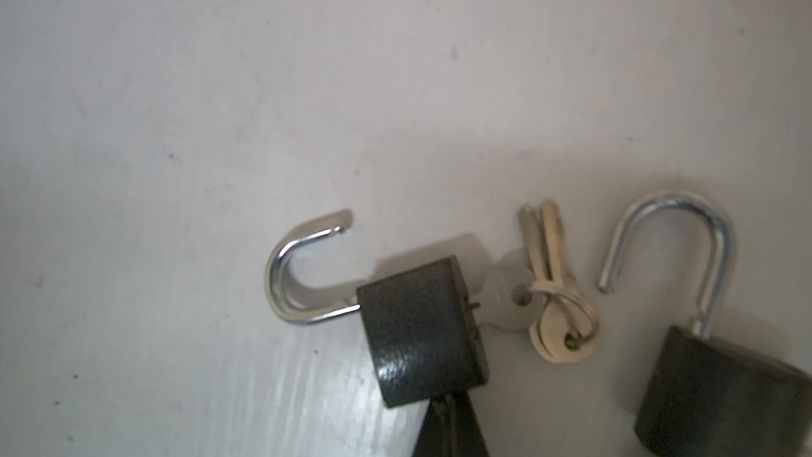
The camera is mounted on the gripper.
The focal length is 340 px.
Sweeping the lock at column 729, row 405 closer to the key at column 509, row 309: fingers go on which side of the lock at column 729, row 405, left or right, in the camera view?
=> Right
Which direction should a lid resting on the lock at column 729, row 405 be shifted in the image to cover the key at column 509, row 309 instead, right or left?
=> Left
